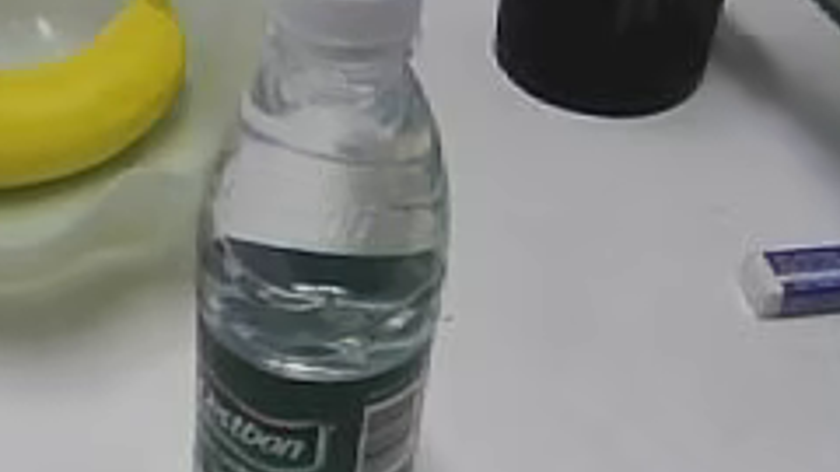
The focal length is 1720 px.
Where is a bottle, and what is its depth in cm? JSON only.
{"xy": [323, 225], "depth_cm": 36.7}
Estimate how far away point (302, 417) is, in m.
0.40
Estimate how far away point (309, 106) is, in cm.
35.6
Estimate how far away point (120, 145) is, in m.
0.56
